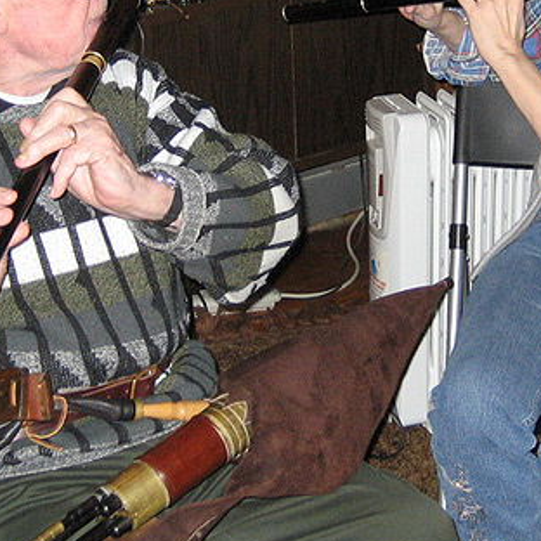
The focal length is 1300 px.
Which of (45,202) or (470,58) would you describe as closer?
(45,202)

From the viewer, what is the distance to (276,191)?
4.83 feet

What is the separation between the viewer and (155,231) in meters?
1.38

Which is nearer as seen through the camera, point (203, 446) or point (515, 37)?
point (203, 446)

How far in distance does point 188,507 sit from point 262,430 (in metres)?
0.12

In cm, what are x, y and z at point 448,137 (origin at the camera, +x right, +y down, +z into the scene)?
(30, -22, 217)

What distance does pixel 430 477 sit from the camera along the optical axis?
224cm

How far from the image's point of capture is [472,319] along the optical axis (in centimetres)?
176

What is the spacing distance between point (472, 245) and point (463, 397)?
2.03ft

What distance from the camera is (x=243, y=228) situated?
1440 mm

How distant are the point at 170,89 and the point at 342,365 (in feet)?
1.25

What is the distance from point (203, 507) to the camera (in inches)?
50.8

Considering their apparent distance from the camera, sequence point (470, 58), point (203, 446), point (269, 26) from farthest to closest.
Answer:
point (269, 26)
point (470, 58)
point (203, 446)

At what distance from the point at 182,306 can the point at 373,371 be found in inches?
9.7

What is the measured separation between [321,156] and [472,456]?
1343 mm

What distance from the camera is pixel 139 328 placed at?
1.43 metres

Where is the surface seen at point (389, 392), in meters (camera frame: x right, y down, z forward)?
(0.13, 0.13, 1.44)

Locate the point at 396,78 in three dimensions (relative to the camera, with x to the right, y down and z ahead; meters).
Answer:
(0.29, -0.44, 2.98)

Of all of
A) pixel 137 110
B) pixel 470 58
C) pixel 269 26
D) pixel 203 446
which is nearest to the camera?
pixel 203 446

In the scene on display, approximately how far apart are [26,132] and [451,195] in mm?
903

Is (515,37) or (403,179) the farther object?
(403,179)

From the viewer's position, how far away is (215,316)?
2846 mm

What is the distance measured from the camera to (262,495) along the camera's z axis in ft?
4.45
